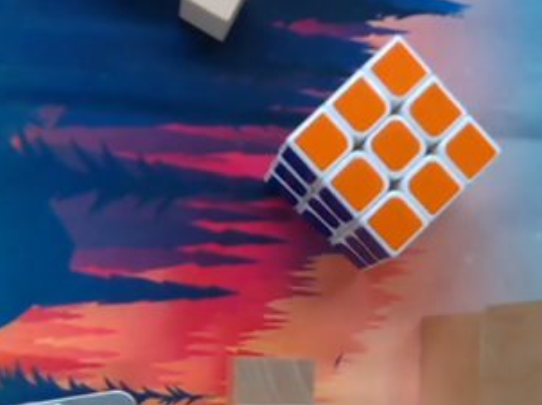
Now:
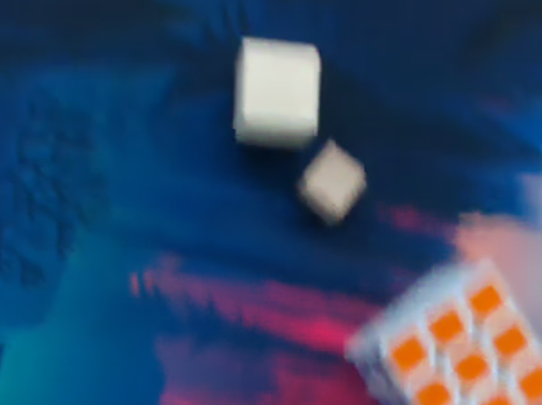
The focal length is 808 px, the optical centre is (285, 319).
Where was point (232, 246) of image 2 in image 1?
[118, 85]
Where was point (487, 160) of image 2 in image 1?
out of view
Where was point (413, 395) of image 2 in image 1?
[334, 189]
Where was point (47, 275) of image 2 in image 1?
out of view
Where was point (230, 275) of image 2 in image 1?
[122, 117]
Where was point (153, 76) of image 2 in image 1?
out of view
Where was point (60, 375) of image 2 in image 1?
out of view
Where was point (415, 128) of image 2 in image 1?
out of view
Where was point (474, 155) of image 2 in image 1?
out of view
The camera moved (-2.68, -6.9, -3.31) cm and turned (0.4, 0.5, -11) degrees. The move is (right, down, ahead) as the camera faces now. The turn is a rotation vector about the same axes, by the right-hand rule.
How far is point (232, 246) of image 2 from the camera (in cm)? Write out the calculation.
In image 1: (118, 85)
Lens distortion: small
Corrected for the turn = (118, 85) rotated by (-0.4, -0.5, 11) degrees = (158, 63)
Disparity in y = 63 - 246 = -183 px
Pixels from centre = 63 - 319 = -256 px
Depth = (focal length · move down - pixels from centre · move ahead) / disparity = (808 · (-6.9) - (-256) · (-3.31)) / (-183) = (-5575.2 - 847.36) / (-183) = -6422.56 / (-183) = 35.1 cm
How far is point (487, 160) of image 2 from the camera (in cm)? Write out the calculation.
In image 1: out of view, so can't triangulate
Estimated depth ≈ 37.4 cm
